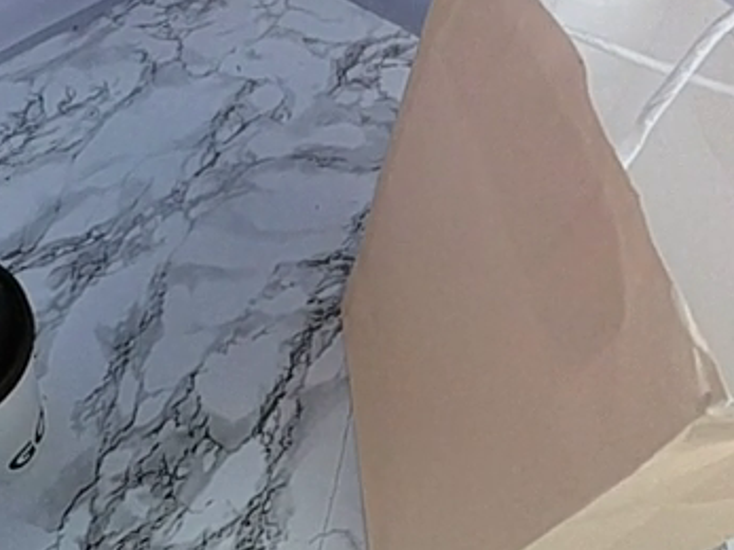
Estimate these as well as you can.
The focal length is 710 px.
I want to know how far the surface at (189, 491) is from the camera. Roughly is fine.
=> About 363 millimetres
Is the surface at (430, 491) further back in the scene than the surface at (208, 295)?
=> Nope
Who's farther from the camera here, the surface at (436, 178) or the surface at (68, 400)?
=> The surface at (68, 400)
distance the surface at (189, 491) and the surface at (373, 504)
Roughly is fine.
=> About 99 millimetres
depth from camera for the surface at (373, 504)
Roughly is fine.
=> About 361 millimetres
